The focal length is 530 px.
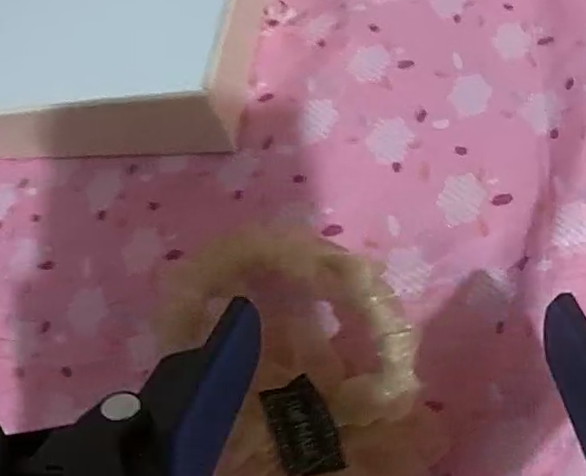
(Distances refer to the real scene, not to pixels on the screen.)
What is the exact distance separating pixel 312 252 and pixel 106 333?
80mm

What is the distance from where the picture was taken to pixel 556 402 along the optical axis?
0.126 metres

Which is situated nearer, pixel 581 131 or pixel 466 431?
pixel 466 431

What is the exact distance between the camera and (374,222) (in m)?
0.160

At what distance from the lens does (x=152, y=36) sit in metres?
0.213

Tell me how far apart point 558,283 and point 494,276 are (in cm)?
1.9

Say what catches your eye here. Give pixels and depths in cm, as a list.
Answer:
- blond scrunchie [329, 355]: 13.5 cm

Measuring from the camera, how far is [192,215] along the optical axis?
17.5cm

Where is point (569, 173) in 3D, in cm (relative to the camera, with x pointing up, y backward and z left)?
(1.9, -14.8, -8.5)

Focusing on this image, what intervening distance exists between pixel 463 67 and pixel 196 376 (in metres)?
0.139

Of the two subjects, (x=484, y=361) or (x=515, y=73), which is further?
(x=515, y=73)

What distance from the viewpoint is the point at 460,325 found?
0.466ft

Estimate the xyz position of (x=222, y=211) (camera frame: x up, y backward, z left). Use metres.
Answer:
(0.008, -0.173, 0.023)

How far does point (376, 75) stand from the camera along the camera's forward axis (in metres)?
0.179

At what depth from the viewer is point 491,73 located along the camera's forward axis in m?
0.168

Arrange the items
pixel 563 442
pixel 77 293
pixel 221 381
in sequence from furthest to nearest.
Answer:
pixel 77 293 → pixel 563 442 → pixel 221 381

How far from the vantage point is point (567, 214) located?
0.472ft

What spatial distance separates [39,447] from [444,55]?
0.170 meters
